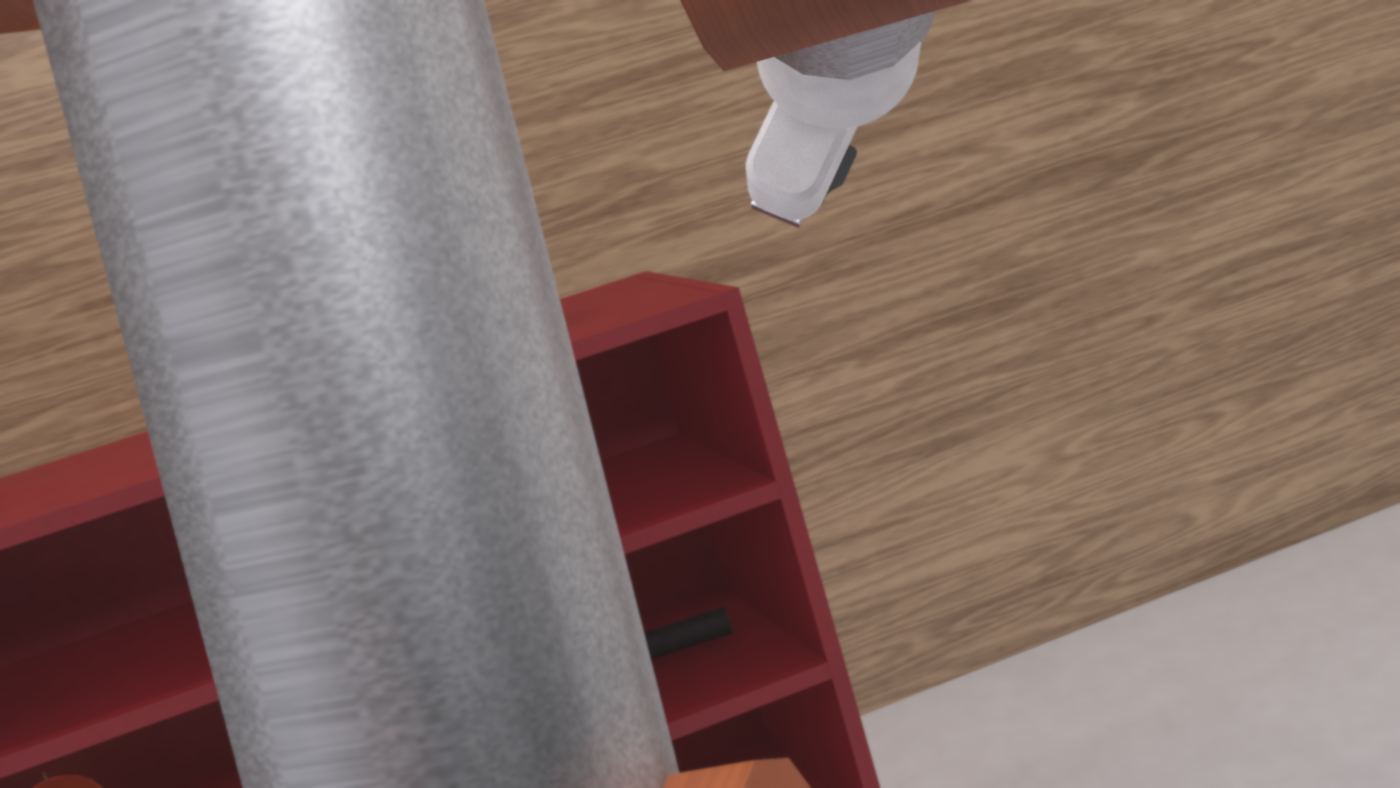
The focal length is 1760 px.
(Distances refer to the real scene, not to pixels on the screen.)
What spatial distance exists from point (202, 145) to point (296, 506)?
54mm

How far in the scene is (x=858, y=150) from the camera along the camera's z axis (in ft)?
8.16

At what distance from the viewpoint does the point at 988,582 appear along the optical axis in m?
2.62

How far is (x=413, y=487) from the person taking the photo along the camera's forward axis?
260 mm

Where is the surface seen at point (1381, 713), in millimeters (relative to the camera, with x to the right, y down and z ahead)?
(830, 389, 2140)

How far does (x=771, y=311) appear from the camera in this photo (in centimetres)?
247.9

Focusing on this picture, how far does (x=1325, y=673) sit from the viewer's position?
2.29 meters

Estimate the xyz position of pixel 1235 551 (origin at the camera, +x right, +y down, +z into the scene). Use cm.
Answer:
(83.1, 24.5, 273.0)

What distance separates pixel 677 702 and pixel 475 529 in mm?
1206

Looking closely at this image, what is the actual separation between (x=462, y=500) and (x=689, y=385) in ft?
4.34

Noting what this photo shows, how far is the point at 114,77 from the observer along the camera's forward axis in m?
0.26

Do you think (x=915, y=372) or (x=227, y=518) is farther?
(x=915, y=372)

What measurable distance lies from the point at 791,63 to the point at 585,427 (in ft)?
1.08

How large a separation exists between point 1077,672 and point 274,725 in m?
2.36

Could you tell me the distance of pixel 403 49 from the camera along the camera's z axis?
0.867 ft

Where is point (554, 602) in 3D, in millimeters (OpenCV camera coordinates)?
(-22, 32, 270)

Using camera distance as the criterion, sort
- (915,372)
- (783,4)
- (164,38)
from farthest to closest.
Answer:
1. (915,372)
2. (783,4)
3. (164,38)

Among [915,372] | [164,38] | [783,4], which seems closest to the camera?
[164,38]

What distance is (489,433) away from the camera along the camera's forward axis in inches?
10.47

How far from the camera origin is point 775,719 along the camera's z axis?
1.69 meters

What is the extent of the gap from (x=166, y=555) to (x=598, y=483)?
4.491 feet

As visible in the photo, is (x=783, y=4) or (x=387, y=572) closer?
(x=387, y=572)

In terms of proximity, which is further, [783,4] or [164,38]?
[783,4]
